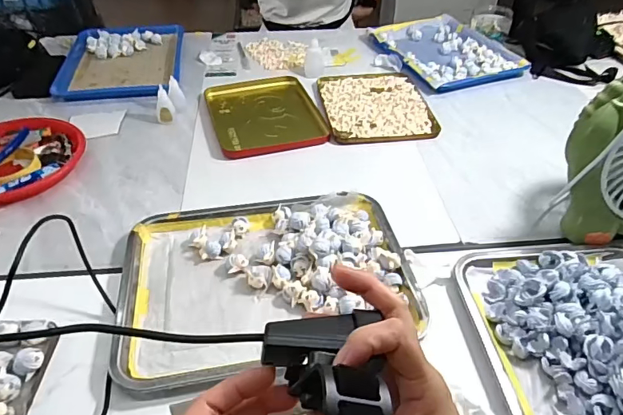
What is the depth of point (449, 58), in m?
1.069
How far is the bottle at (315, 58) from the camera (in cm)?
100.8
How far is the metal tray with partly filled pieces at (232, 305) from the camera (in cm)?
56.9
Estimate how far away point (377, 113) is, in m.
0.912
